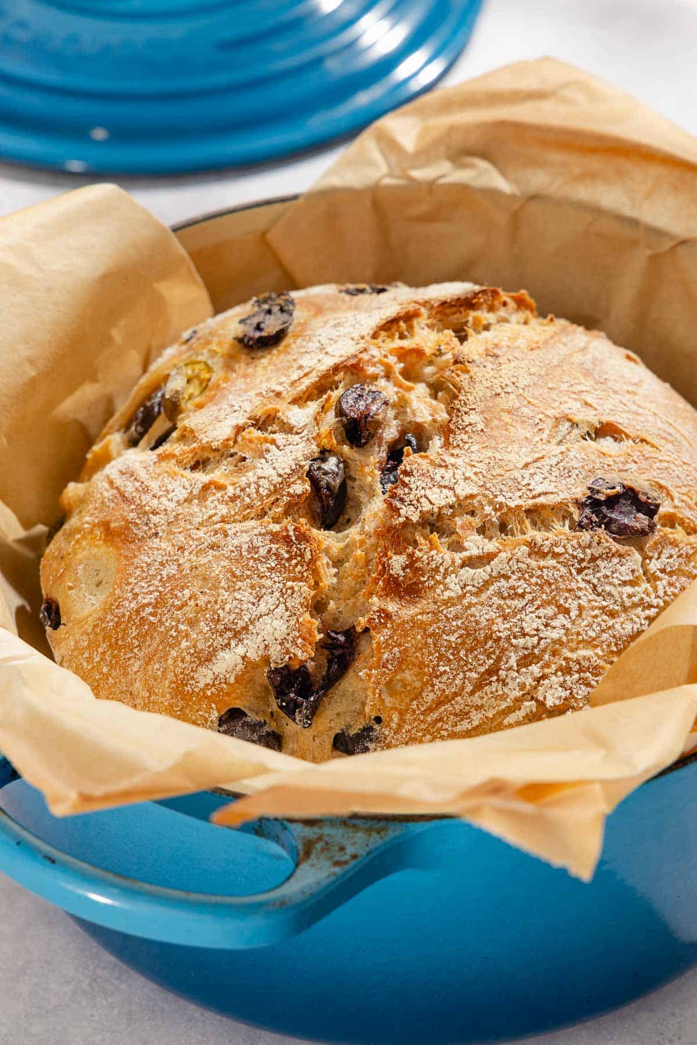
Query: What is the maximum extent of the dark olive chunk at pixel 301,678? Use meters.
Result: About 0.028 m
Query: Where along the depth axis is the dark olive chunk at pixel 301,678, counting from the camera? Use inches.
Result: About 16.6 in
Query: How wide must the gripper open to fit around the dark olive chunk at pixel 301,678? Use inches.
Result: About 0.5 in
